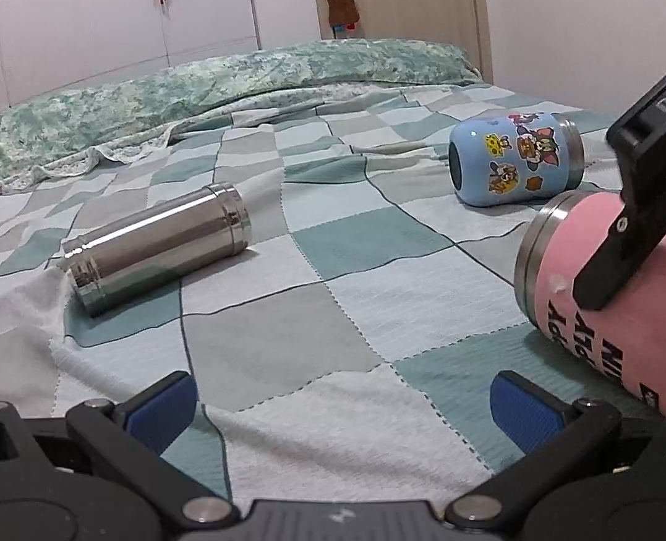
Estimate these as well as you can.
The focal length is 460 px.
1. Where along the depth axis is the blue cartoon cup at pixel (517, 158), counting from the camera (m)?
roughly 0.37 m
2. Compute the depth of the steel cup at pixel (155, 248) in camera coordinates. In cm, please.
roughly 34 cm
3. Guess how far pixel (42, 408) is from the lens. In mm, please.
roughly 220 mm
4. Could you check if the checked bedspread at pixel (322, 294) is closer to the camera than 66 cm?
yes
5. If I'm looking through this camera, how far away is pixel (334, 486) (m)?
roughly 0.16 m
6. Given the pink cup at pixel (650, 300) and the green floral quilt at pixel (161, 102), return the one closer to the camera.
the pink cup
